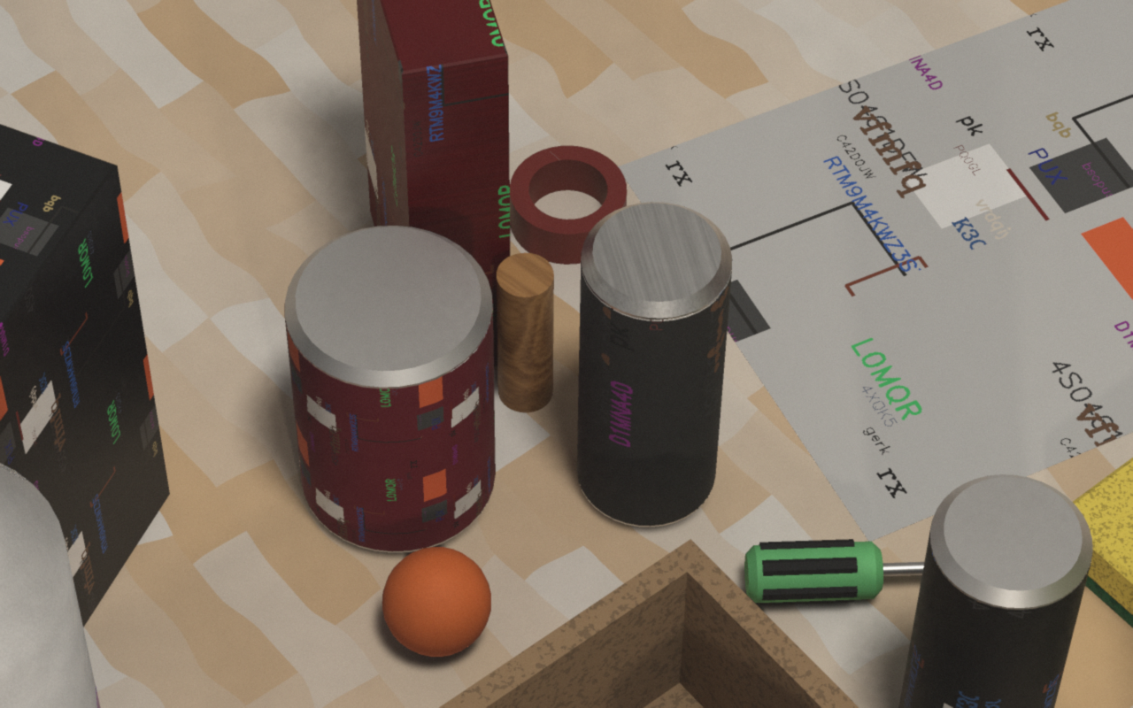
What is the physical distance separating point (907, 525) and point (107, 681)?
0.30 meters

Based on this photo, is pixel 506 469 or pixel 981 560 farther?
pixel 506 469

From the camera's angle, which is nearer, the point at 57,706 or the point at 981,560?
the point at 57,706

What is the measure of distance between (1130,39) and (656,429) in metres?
0.34

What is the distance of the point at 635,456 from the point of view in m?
1.13

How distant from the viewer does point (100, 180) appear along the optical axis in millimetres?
1020

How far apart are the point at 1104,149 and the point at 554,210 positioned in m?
0.23

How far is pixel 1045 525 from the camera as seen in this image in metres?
1.00

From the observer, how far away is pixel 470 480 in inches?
44.87

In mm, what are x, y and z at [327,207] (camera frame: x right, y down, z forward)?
(-98, -60, 1264)

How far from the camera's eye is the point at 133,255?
4.091 ft

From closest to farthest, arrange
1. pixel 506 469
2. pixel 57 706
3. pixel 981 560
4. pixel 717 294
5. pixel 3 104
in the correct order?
pixel 57 706, pixel 981 560, pixel 717 294, pixel 506 469, pixel 3 104

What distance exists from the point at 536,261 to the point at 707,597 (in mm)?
162

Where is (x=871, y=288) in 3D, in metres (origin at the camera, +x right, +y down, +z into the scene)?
(0.123, -0.026, 1.239)

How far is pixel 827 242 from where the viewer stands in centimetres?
125.4

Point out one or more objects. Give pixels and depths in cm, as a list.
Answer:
- can (651, 362): 108.2 cm
- box (438, 123): 109.5 cm

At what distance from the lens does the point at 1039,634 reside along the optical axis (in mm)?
1005

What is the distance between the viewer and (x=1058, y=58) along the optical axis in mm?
1319
